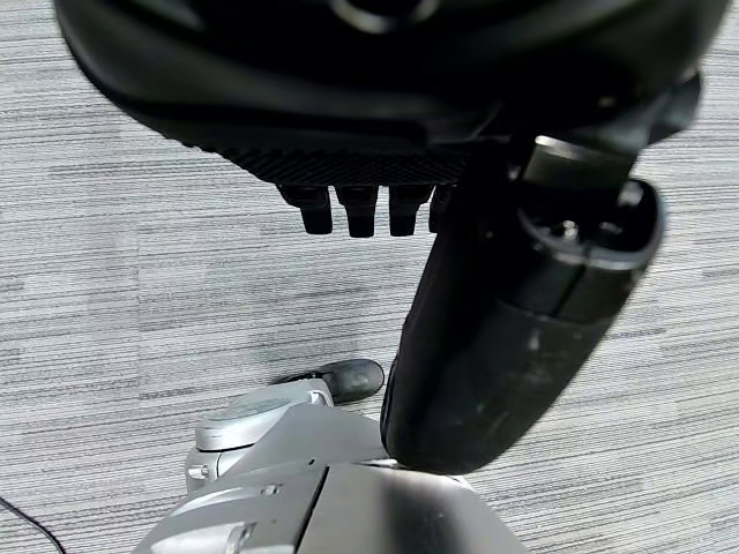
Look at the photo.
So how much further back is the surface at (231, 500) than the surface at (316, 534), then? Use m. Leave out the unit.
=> 0.032
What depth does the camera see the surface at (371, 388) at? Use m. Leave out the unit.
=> 0.591
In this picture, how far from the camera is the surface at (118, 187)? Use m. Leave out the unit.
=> 0.619
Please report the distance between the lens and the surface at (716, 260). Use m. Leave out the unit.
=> 0.742
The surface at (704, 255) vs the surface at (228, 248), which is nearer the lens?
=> surface at (228, 248)
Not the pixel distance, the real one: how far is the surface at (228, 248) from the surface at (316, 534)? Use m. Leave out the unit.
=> 0.574
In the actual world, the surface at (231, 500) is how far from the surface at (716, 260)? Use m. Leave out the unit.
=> 0.976
